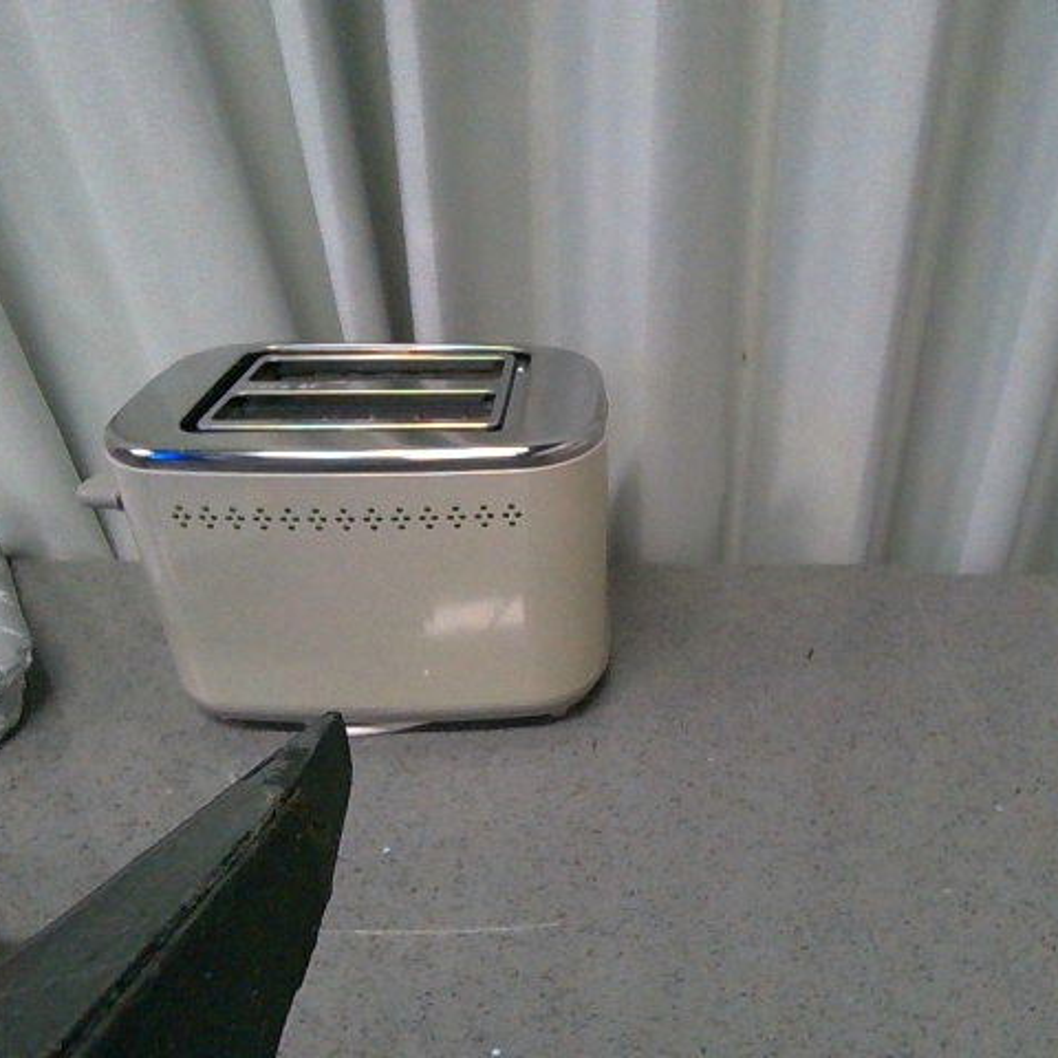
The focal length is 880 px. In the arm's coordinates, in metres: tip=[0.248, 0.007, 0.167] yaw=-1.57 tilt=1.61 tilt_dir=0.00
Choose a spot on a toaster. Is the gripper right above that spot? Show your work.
Toaster: pixel (366, 523)
Spot straight below the gripper: below the picture
Error right in the picture ~ -0.134 m
Error up in the picture ~ 0.302 m
Picture right, in the arm's axes = (cos(yaw), sin(yaw)) = (cos(-1.57), sin(-1.57)) = (0.001, -1.000)
Picture up, in the arm's axes = (-sin(yaw), cos(yaw)) = (1.000, 0.001)
Move = error right * picture right + error up * picture up = -0.134 * (0.001, -1.000) + 0.302 * (1.000, 0.001) = (0.302, 0.134) m
Target = tip + move = (0.248, 0.007) + (0.302, 0.134) = (0.550, 0.141) m
Length of the move = sqrt(0.302**2 + 0.134**2) = 0.330 m
Lined up (within 0.02 m)? 0.330 >= 0.02, so no
